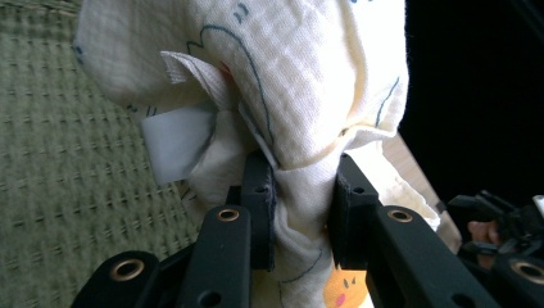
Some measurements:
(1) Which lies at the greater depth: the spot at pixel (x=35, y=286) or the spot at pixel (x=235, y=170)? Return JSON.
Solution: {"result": "spot at pixel (x=35, y=286)"}
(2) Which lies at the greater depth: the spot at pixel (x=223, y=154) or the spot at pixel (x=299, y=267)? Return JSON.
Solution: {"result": "spot at pixel (x=223, y=154)"}
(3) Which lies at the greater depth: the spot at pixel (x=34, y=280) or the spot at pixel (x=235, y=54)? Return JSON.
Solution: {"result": "spot at pixel (x=34, y=280)"}
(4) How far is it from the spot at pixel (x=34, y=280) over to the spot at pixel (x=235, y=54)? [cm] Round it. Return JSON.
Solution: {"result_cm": 20}
